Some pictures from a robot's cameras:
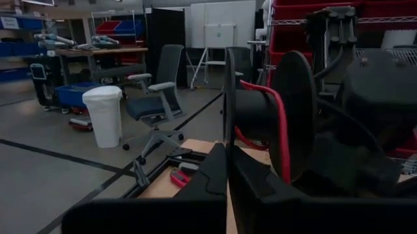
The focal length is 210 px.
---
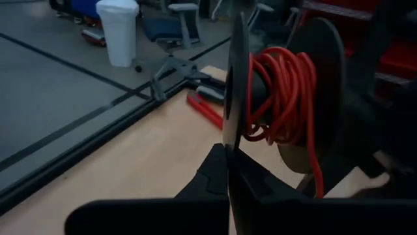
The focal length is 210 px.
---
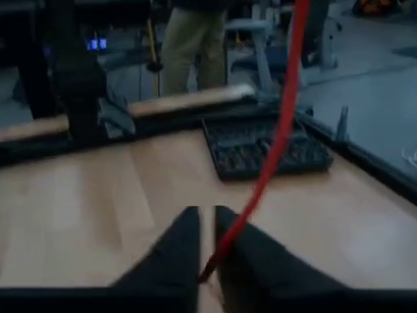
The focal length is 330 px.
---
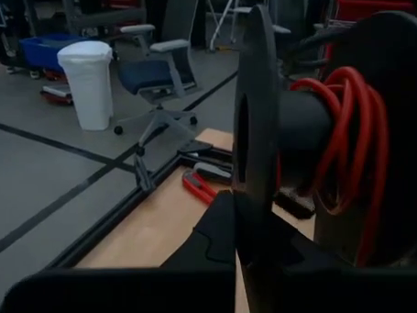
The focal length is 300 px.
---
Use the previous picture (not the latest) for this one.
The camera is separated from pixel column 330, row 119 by 2.54 meters.
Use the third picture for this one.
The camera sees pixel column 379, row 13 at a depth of 5.49 meters.
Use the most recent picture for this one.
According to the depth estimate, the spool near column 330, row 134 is 0.09 meters from the camera.
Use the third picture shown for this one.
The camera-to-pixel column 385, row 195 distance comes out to 0.44 meters.
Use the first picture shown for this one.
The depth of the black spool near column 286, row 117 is 0.12 meters.
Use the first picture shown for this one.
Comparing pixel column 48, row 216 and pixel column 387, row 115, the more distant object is pixel column 48, row 216.
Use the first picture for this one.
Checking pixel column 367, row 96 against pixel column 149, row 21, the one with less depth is pixel column 367, row 96.
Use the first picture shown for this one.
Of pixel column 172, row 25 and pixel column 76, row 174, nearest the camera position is pixel column 76, row 174.
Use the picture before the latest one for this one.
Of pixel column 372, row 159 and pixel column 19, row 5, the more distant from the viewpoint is pixel column 19, row 5.
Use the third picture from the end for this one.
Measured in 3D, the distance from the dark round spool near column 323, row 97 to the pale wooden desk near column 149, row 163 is 0.33 meters.
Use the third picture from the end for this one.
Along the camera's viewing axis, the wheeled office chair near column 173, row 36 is 1.86 meters out.
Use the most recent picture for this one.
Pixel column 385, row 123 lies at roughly 0.09 meters from the camera.
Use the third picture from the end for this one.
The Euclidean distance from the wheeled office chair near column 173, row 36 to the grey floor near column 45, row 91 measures 1.21 meters.
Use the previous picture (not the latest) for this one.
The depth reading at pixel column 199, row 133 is 0.61 meters.
